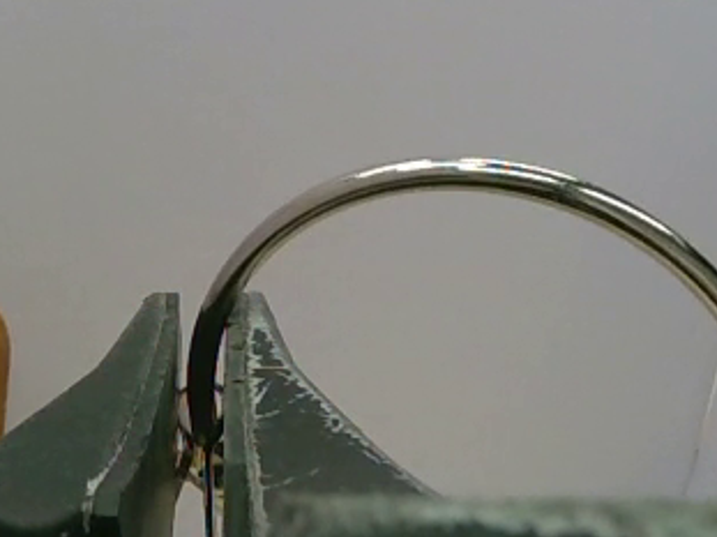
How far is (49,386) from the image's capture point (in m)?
0.626

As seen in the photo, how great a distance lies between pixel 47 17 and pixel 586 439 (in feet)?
2.005

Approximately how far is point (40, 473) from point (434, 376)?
0.705 meters

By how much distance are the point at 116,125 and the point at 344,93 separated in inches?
6.61

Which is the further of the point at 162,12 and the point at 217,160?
the point at 217,160

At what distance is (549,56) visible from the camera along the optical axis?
712mm

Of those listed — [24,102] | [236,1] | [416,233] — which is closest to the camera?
[24,102]

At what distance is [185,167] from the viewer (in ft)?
2.015

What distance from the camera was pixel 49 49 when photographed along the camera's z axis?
0.546 m

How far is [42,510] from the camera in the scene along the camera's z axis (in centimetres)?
6.6

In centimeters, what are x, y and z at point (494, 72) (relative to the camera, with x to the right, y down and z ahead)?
(10.4, -15.2, 69.6)

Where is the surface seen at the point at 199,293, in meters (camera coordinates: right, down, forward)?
(-0.116, 0.018, 0.653)

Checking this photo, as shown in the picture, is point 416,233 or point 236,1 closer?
point 236,1

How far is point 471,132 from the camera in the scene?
0.705 meters

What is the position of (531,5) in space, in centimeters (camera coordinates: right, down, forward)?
(13.3, -20.3, 69.0)

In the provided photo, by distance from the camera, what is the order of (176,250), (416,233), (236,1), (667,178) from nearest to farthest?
(236,1) < (176,250) < (416,233) < (667,178)

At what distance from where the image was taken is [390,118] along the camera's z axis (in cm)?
67.0

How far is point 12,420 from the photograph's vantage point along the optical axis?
62.3 centimetres

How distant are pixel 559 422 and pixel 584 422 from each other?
0.030 m

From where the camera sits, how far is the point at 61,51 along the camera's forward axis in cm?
55.0

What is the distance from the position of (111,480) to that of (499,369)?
0.741 m

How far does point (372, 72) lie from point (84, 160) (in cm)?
21.7

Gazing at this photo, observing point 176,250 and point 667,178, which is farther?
point 667,178
